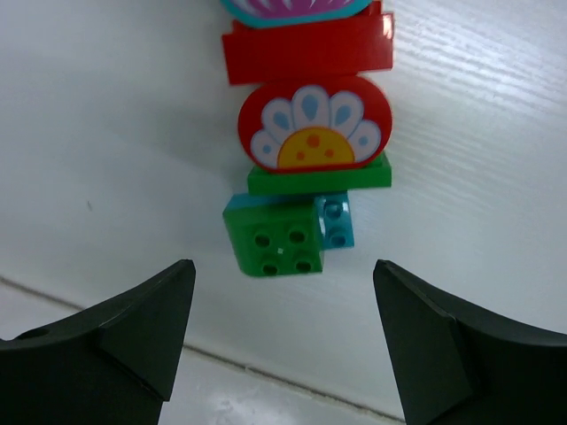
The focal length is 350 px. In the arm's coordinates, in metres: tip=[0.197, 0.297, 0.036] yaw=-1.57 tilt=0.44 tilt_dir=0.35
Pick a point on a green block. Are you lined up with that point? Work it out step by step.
Green block: pixel (276, 241)
Going straight down, the gripper lands at: (288, 248)
Error right in the picture ≈ -0.006 m
Error up in the picture ≈ 0.004 m
Picture right, in the arm's axes = (cos(yaw), sin(yaw)) = (cos(-1.57), sin(-1.57)) = (0.001, -1.000)
Picture up, in the arm's axes = (-sin(yaw), cos(yaw)) = (1.000, 0.001)
Move = error right × picture right + error up × picture up = -0.006 × (0.001, -1.000) + 0.004 × (1.000, 0.001) = (0.004, 0.006) m
Target = tip + move = (0.197, 0.297) + (0.004, 0.006) = (0.201, 0.303) m
Length of the move = √(0.004² + 0.006²) = 0.007 m
Lined up (within 0.02 m)? 0.007 < 0.02, so yes
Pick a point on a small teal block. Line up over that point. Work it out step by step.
Small teal block: pixel (333, 205)
Going straight down, the gripper lands at: (288, 248)
Error right in the picture ≈ 0.019 m
Error up in the picture ≈ 0.017 m
Picture right, in the arm's axes = (cos(yaw), sin(yaw)) = (cos(-1.57), sin(-1.57)) = (0.001, -1.000)
Picture up, in the arm's axes = (-sin(yaw), cos(yaw)) = (1.000, 0.001)
Move = error right × picture right + error up × picture up = 0.019 × (0.001, -1.000) + 0.017 × (1.000, 0.001) = (0.017, -0.019) m
Target = tip + move = (0.197, 0.297) + (0.017, -0.019) = (0.214, 0.278) m
Length of the move = √(0.017² + (-0.019)²) = 0.025 m
Already lined up (within 0.02 m)? 0.025 ≥ 0.02, so no
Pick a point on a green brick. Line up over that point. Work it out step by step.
Green brick: pixel (375, 174)
Going straight down, the gripper lands at: (288, 248)
Error right in the picture ≈ 0.036 m
Error up in the picture ≈ 0.036 m
Picture right, in the arm's axes = (cos(yaw), sin(yaw)) = (cos(-1.57), sin(-1.57)) = (0.001, -1.000)
Picture up, in the arm's axes = (-sin(yaw), cos(yaw)) = (1.000, 0.001)
Move = error right × picture right + error up × picture up = 0.036 × (0.001, -1.000) + 0.036 × (1.000, 0.001) = (0.036, -0.036) m
Target = tip + move = (0.197, 0.297) + (0.036, -0.036) = (0.233, 0.261) m
Length of the move = √(0.036² + (-0.036)²) = 0.051 m
Already lined up (within 0.02 m)? 0.051 ≥ 0.02, so no
